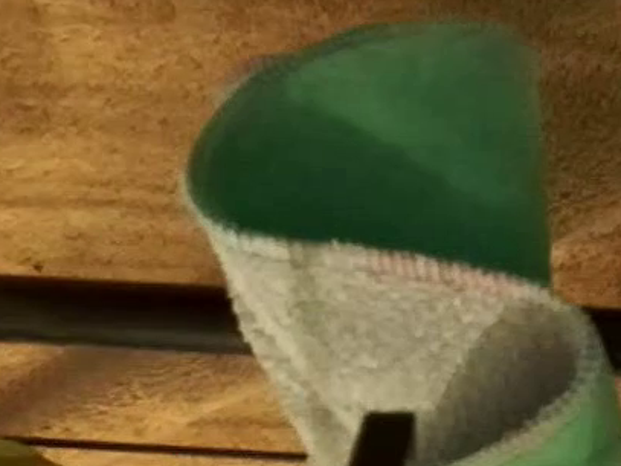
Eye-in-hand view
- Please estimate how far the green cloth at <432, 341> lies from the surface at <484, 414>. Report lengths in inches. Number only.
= 0.6
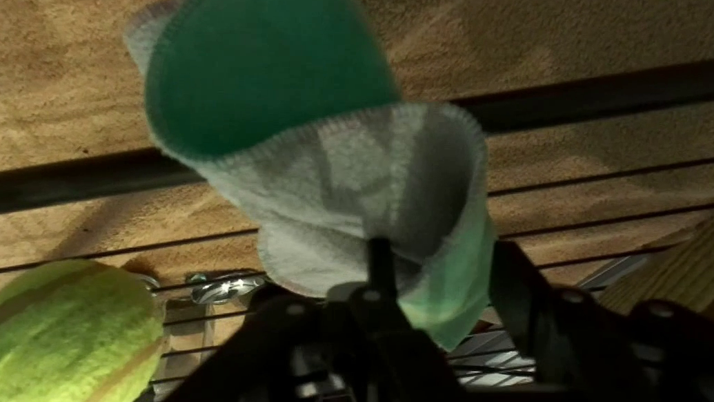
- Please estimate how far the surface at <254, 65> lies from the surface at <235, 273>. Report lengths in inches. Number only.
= 12.1
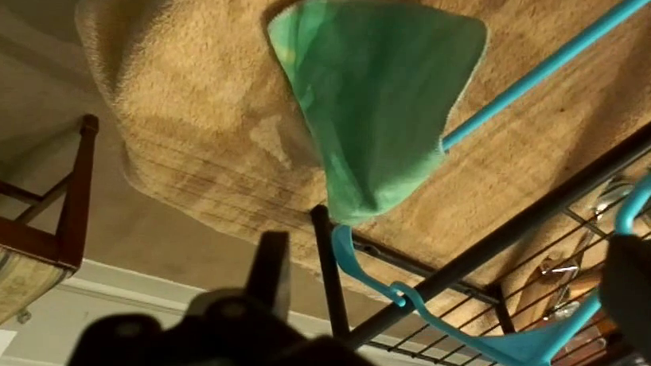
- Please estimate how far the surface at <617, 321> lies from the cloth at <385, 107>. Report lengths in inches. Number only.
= 9.7
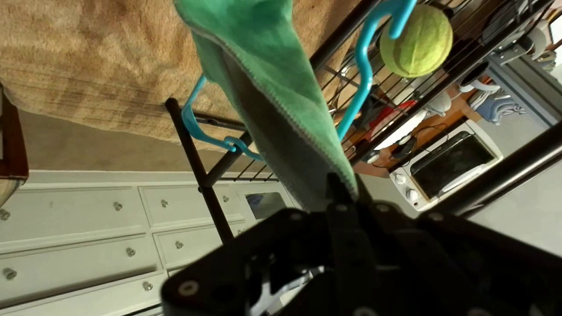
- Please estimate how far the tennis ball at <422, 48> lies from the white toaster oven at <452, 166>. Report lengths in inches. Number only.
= 41.3
